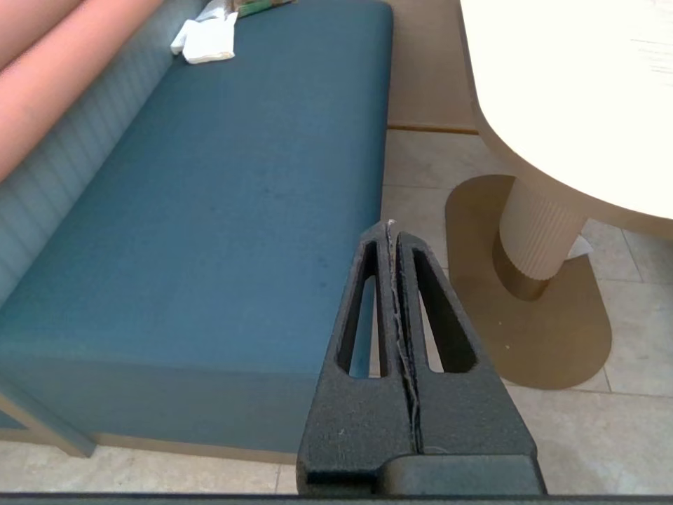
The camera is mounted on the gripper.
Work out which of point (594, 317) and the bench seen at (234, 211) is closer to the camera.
The bench seen at (234, 211).
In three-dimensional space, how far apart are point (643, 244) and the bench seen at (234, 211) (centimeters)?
126.4 centimeters.
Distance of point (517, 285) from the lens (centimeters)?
119.4 centimeters.
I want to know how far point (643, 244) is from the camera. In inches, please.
54.2 inches.
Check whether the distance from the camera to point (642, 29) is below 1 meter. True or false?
True.
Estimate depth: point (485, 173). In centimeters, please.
156.4 centimeters.
